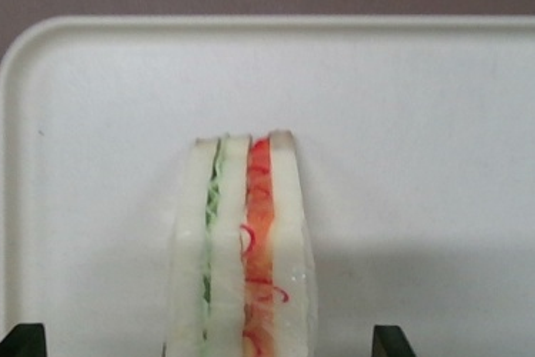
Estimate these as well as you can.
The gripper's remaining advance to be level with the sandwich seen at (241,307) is 23mm.
